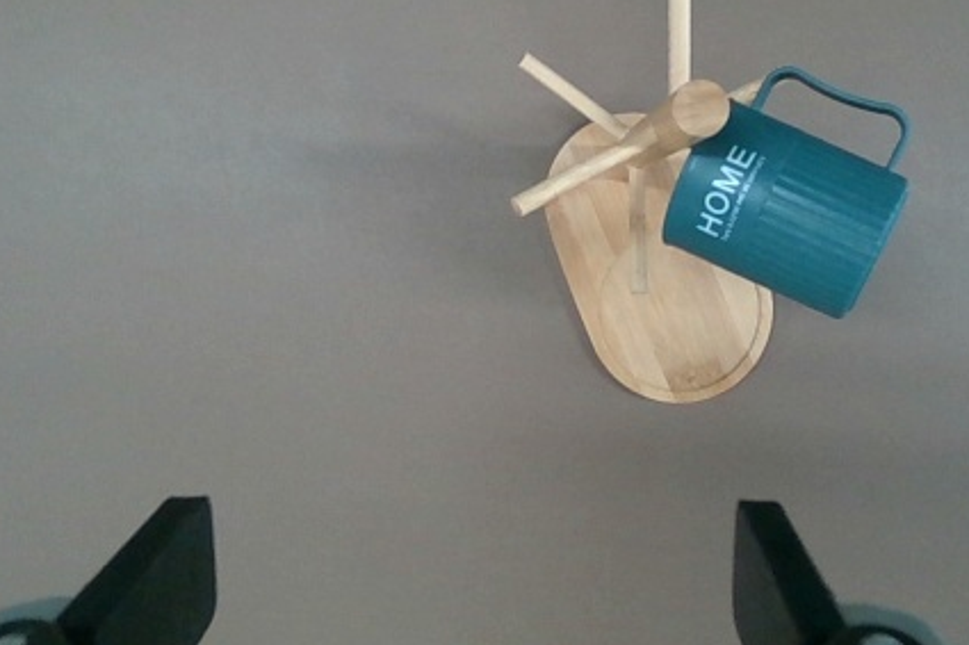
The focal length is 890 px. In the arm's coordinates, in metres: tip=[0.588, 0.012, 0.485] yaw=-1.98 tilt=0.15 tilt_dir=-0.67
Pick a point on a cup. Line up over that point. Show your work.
Cup: at (774, 203)
Spot straight below the gripper: (492, 342)
Error right in the picture ≈ 0.133 m
Error up in the picture ≈ 0.081 m
Picture right, in the arm's axes = (cos(yaw), sin(yaw)) = (cos(-1.98), sin(-1.98)) = (-0.398, -0.917)
Picture up, in the arm's axes = (-sin(yaw), cos(yaw)) = (0.917, -0.398)
Move = error right × picture right + error up × picture up = 0.133 × (-0.398, -0.917) + 0.081 × (0.917, -0.398) = (0.021, -0.154) m
Goal = tip + move = (0.588, 0.012) + (0.021, -0.154) = (0.609, -0.142) m
Distance to move = √(0.021² + (-0.154)²) = 0.155 m
Lined up before moving (within 0.02 m)? 0.155 ≥ 0.02, so no
